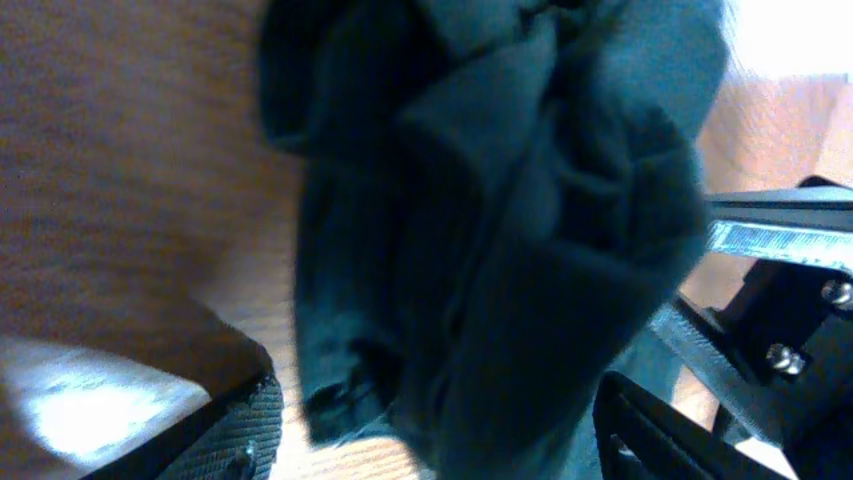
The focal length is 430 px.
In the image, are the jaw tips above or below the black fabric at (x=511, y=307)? below
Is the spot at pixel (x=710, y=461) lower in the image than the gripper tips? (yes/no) yes
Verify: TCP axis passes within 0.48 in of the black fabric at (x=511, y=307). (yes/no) no
